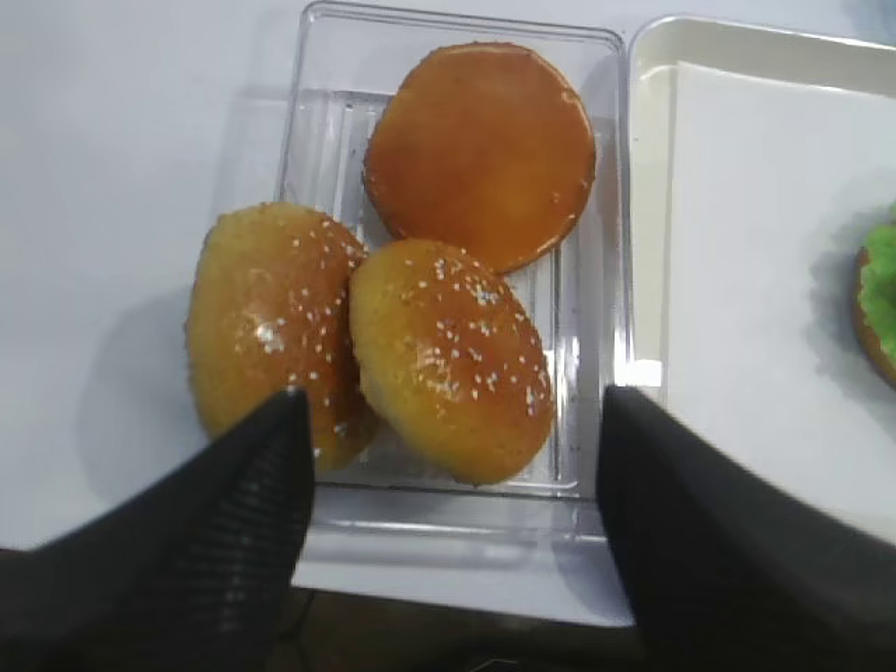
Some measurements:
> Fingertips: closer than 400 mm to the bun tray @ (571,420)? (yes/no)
Yes.
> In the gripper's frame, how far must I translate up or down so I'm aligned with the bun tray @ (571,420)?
76 mm down.
